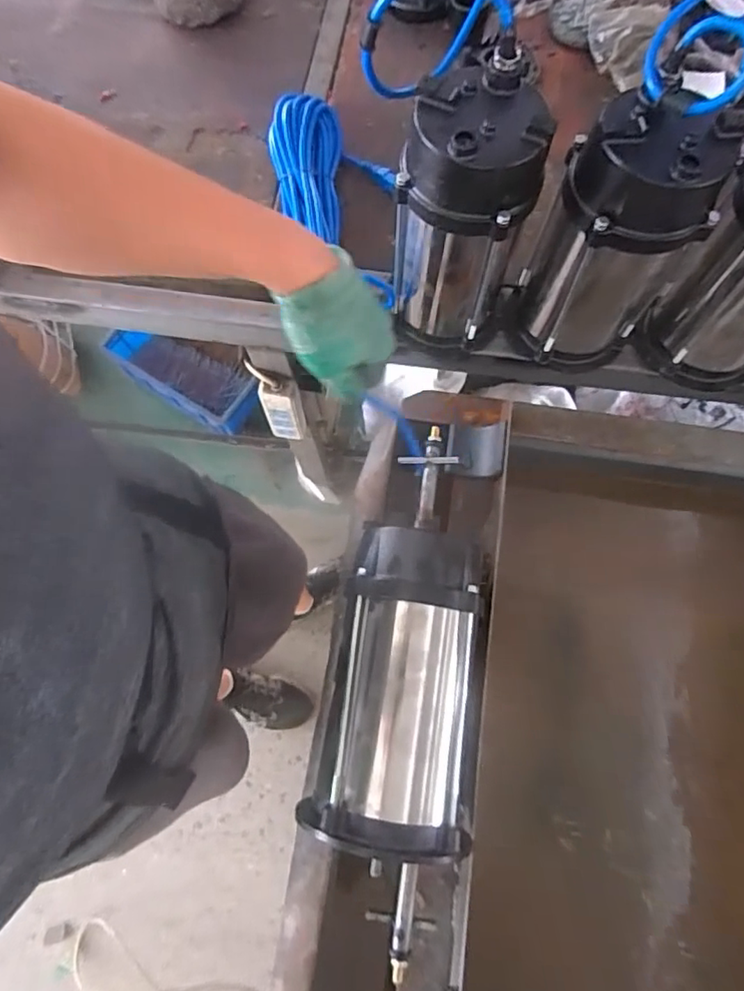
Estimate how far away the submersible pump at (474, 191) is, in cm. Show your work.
Edge pixels: (509, 33), (430, 347)
Actual size ≈ 32.4 cm
Apparent size = √((509 - 430)² + (347 - 33)²) = 324 px
Focal length ≈ 560 px
Depth = focal length × actual size / apparent size = 560 × 32.4 / 324 = 56.0 cm
